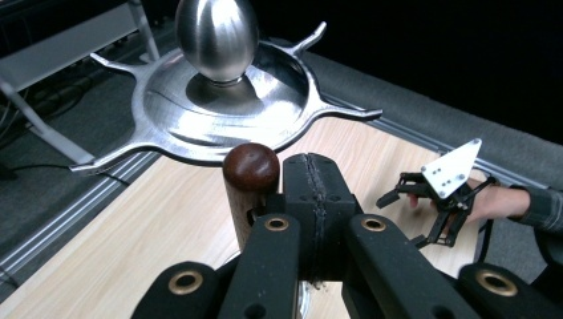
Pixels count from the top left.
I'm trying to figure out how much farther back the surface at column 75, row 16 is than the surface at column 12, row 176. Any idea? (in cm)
29.2 cm
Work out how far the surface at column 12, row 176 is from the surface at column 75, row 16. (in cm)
85.6 cm
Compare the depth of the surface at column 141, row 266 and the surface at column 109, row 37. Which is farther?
the surface at column 109, row 37
